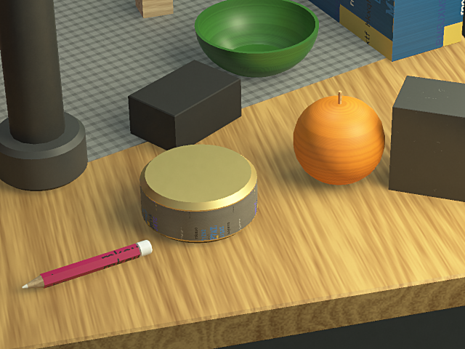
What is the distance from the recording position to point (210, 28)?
1.256m

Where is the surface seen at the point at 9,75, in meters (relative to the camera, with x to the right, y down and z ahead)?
(-0.162, -0.072, 1.054)

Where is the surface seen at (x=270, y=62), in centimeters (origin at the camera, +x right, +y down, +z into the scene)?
(3.1, -9.2, 119.2)

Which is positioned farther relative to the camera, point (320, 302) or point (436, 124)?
point (436, 124)

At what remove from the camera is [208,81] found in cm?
115.3

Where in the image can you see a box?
(184, 105)

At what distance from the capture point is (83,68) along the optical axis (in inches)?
49.14

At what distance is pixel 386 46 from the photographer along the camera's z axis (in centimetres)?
125.0

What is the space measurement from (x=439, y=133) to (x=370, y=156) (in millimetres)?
54

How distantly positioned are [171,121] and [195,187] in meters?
0.100

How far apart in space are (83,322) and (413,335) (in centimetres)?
112.7

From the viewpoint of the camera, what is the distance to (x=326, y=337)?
6.636ft

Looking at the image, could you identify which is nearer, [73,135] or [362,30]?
[73,135]

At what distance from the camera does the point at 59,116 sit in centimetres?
108.0

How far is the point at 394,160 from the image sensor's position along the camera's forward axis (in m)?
1.068

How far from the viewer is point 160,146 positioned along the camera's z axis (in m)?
1.136

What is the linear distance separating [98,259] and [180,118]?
0.161 m

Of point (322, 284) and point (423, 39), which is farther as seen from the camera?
point (423, 39)

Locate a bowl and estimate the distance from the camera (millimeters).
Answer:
(256, 35), 1274 millimeters
